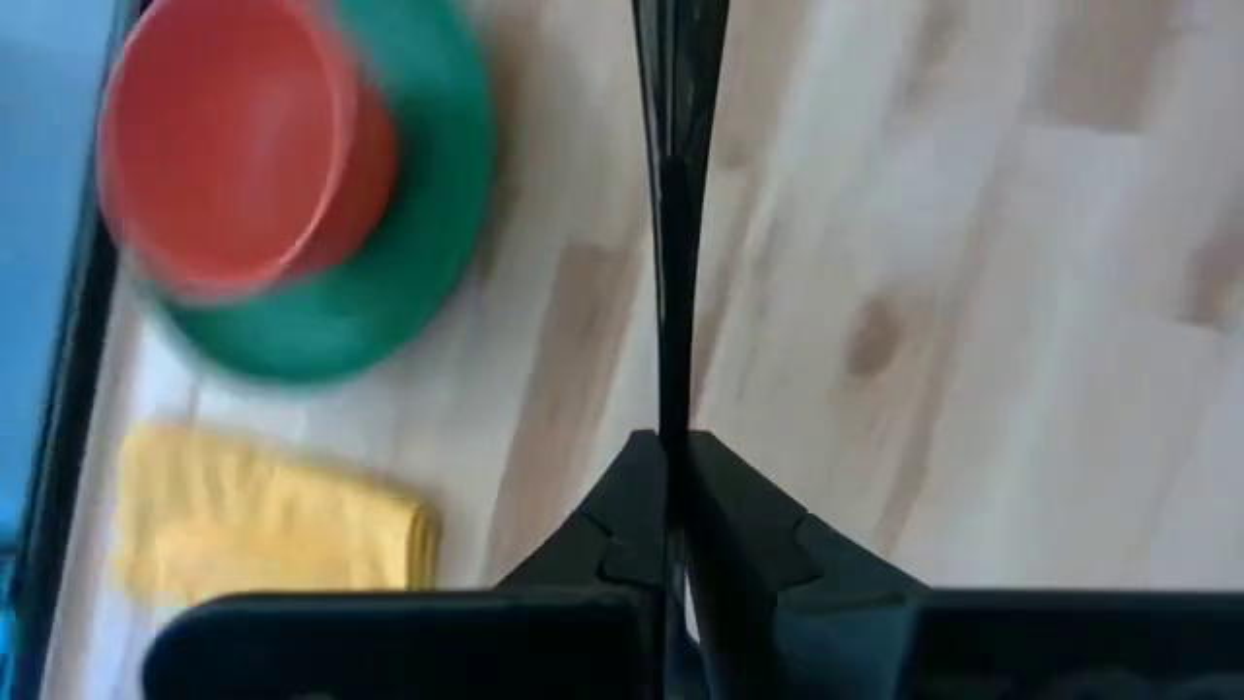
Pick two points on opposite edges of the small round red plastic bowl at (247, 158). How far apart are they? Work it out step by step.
Actual size: about 12.8 cm
Edges: (100, 150), (395, 150)
Apparent size = 395 - 100 = 295 px
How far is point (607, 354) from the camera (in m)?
0.290
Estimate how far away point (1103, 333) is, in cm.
22.5
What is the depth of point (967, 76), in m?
0.241
